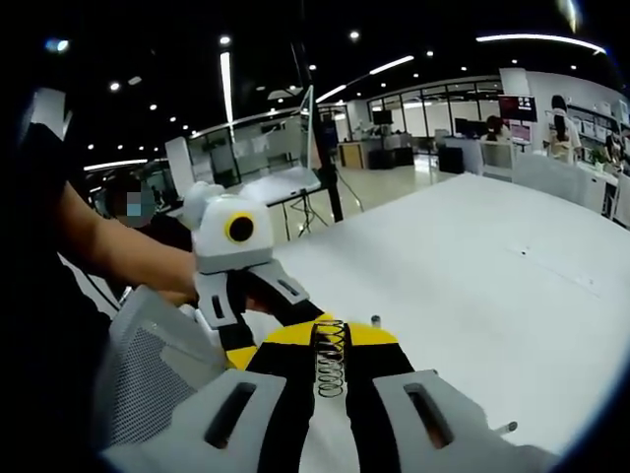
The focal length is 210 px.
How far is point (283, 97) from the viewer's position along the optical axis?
4.445m

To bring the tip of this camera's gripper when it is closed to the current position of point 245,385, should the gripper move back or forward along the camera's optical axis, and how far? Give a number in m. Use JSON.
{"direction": "back", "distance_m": 0.075}

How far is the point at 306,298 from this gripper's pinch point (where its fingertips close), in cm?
5.3

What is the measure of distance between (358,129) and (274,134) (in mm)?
2302

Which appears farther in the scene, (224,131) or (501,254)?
(224,131)

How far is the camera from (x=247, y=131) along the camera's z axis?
4.602 m

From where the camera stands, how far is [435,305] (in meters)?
0.285

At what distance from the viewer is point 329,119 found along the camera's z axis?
206.90 inches

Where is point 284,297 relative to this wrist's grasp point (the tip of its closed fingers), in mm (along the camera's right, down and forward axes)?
(-37, -6, 46)

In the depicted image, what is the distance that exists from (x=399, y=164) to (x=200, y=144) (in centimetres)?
511.6

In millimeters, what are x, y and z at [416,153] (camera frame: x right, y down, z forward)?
(2449, -2065, 4819)

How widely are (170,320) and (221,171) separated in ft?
17.498

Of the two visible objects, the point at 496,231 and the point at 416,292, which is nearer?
the point at 416,292

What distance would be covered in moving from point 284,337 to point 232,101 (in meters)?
5.529

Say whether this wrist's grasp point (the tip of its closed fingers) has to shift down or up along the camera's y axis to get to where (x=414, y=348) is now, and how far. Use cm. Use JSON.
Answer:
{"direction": "down", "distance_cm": 9.5}

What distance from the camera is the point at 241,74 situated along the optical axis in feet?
10.502

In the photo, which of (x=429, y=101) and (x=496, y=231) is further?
(x=429, y=101)

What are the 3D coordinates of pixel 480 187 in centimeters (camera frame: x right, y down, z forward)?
(69.0, -19.4, 71.1)

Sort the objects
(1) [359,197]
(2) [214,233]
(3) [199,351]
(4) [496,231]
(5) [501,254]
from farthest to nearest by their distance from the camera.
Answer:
(1) [359,197], (4) [496,231], (5) [501,254], (3) [199,351], (2) [214,233]

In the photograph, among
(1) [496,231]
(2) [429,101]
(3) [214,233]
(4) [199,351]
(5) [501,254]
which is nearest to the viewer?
(3) [214,233]

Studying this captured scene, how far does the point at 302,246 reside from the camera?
1.832 feet

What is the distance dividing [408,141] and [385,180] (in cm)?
211.8

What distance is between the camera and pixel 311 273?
1.445ft

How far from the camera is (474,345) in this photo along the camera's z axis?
0.644 ft

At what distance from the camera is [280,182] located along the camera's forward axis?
621mm

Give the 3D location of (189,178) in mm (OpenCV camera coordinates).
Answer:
(-3285, -1303, 4246)

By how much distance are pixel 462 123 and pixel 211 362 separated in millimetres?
5415
